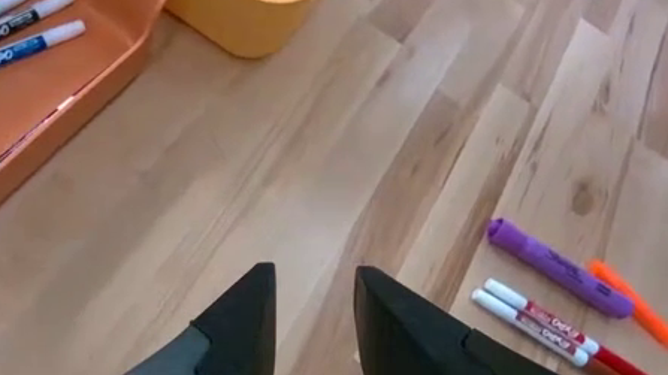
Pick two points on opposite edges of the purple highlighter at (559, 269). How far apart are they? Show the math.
True span ≈ 12.5 cm
Opposite edges: (488, 225), (631, 315)
Span in the image = √((631 - 488)² + (315 - 225)²) = 169 px
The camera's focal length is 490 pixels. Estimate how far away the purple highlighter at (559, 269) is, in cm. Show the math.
Distance from the camera = focal length · true span / span in the image = 490 · 12.5 / 169 = 36.2 cm
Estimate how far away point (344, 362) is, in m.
0.305
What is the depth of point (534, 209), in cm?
38.5
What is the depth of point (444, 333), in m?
0.073
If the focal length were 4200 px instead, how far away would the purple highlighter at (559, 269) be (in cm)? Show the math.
Distance from the camera = focal length · true span / span in the image = 4200 · 12.5 / 169 = 310.7 cm
